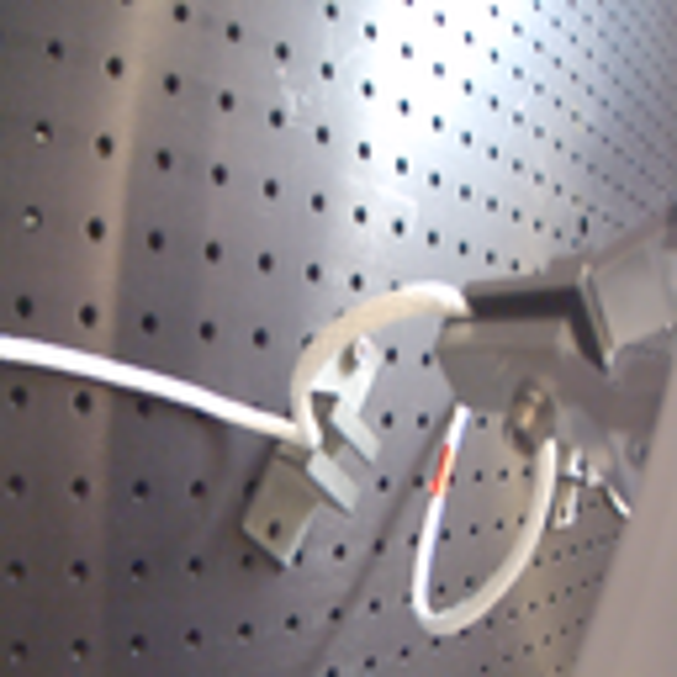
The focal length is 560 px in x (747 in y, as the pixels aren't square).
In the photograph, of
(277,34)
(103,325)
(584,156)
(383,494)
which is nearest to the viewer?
(103,325)

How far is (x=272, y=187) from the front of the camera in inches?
10.08

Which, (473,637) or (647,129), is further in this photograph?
(647,129)

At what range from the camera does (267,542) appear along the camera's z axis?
23.5 centimetres

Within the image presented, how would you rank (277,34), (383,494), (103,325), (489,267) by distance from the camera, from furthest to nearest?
1. (489,267)
2. (383,494)
3. (277,34)
4. (103,325)

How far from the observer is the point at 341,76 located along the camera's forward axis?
25.9 centimetres

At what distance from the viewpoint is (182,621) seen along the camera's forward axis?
0.707 feet

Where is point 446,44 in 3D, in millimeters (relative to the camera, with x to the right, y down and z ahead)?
(60, -130, 302)

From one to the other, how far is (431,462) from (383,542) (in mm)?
43

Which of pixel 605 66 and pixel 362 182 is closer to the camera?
pixel 362 182

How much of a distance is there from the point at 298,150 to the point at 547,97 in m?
0.21

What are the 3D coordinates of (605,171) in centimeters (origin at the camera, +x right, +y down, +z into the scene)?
(21.5, -10.5, 41.5)

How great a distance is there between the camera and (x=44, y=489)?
0.18 metres

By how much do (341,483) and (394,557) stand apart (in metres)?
0.07

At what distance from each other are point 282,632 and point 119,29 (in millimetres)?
210

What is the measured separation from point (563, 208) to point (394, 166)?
0.16 meters

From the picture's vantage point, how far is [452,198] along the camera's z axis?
0.998ft

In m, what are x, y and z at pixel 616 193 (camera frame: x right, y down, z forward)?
(0.231, -0.095, 0.426)

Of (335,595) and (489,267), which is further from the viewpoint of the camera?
(489,267)

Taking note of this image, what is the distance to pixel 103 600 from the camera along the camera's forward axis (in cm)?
19.6

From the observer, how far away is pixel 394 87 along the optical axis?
0.28 metres

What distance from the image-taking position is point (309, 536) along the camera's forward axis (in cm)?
25.2

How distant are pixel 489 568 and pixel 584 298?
0.25 metres
